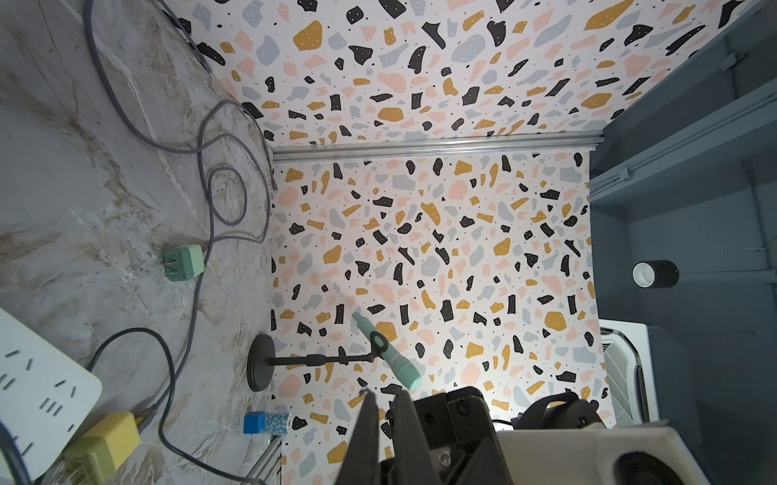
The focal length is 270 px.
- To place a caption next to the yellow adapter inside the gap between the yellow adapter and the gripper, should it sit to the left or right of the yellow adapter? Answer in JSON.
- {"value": "right"}
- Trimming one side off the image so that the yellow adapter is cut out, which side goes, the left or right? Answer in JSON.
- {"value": "left"}
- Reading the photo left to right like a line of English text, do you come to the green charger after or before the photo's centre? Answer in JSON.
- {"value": "before"}
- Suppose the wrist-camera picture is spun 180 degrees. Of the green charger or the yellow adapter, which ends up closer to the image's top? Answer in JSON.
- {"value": "the yellow adapter"}
